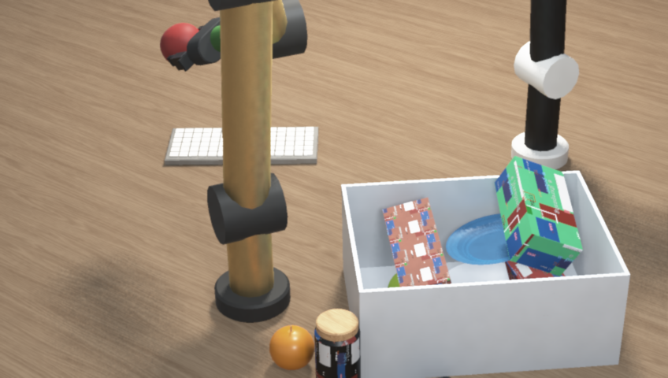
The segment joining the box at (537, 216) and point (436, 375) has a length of 0.29 m.
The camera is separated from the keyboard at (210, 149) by 2.47 m.
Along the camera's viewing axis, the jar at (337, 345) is 1.79 m out.
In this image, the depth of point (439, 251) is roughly 1.91 m.
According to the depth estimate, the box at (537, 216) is 1.88 m from the camera.
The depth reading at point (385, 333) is 1.84 m.
